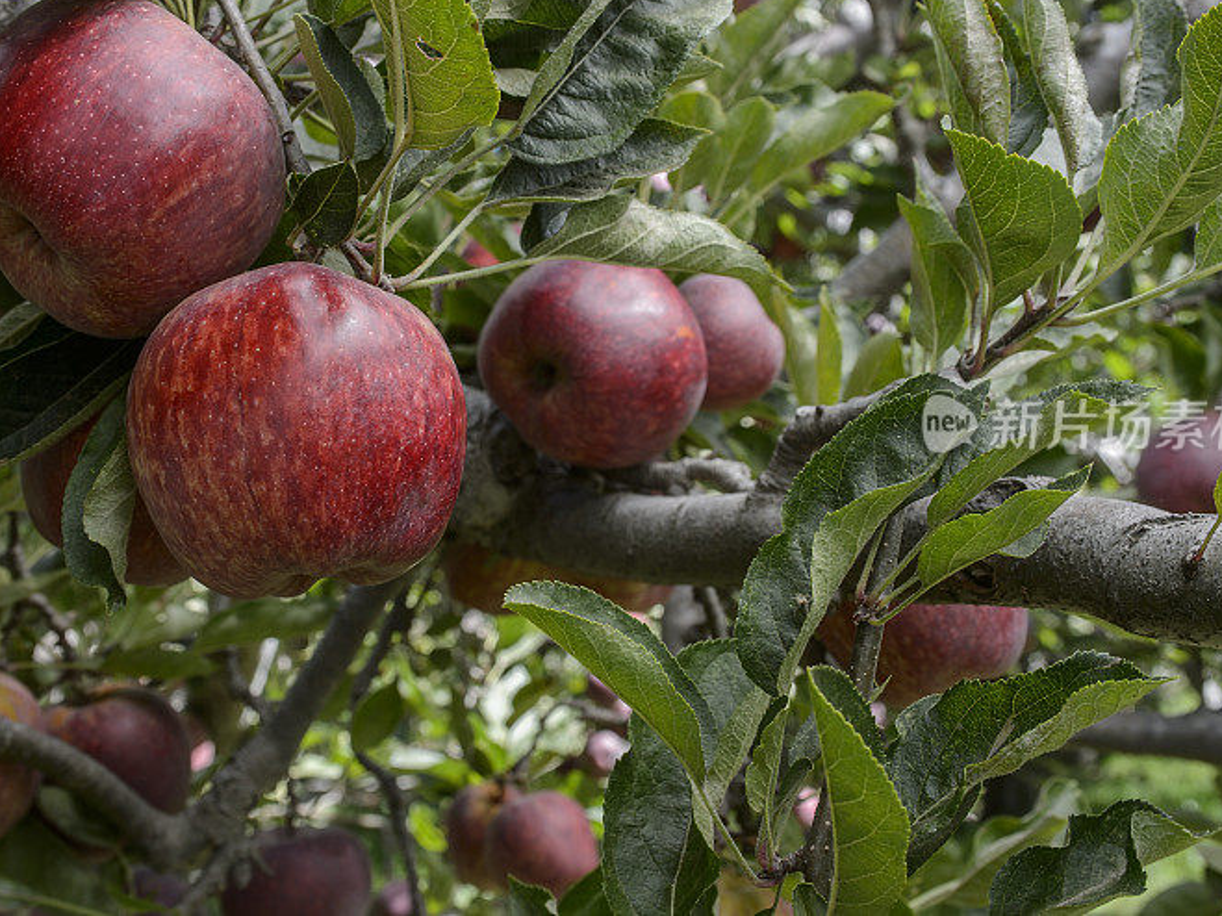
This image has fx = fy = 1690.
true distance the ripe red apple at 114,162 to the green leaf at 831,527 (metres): 0.192
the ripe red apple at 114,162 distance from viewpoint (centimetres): 40.7
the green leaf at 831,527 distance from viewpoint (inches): 14.9
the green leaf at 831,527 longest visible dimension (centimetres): 8.2
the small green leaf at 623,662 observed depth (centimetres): 36.8
